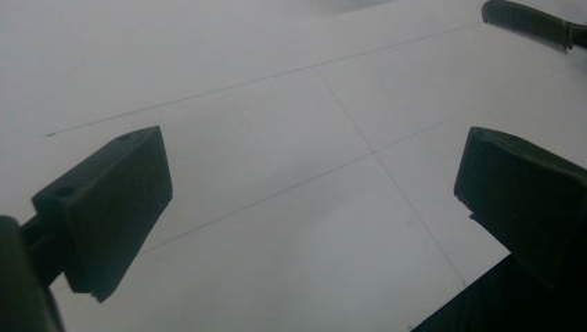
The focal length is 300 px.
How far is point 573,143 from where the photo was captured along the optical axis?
0.28 meters

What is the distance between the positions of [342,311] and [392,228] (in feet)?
0.21

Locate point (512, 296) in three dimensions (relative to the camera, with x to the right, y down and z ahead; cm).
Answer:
(14.2, 8.4, 19.3)

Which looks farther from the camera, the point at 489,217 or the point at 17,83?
the point at 17,83

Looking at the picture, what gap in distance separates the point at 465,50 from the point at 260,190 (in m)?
0.27

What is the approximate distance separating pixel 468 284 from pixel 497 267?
0.03 meters

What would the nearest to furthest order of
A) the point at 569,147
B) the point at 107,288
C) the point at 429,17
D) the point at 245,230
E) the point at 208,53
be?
the point at 107,288
the point at 245,230
the point at 208,53
the point at 569,147
the point at 429,17

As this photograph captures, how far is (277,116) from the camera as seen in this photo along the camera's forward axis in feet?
0.74

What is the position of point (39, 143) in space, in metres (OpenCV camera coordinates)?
(-0.153, -0.014, 0.180)

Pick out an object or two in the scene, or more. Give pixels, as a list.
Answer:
- comb (530, 22)

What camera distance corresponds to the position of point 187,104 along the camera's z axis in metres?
0.21

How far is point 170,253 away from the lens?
0.17 meters

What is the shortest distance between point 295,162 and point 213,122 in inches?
2.52

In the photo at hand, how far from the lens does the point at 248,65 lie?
24.4 cm

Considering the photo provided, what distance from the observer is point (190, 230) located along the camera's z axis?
174mm

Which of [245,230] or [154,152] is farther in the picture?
[245,230]

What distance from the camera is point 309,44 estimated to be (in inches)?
10.64

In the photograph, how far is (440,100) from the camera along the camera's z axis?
10.65 inches
